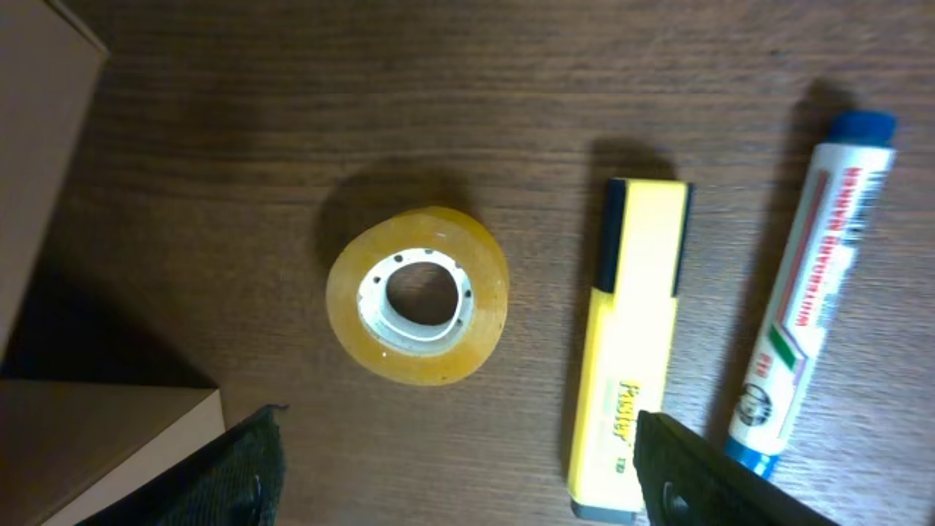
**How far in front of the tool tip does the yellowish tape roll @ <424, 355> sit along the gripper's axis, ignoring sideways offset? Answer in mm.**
51 mm.

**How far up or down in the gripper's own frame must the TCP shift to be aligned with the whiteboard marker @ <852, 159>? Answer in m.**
0.044 m up.

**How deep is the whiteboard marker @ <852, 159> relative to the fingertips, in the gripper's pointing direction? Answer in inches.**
2.1 in.

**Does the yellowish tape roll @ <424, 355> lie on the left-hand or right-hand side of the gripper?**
Left.

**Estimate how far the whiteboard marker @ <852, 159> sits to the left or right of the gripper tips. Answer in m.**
0.102 m right.

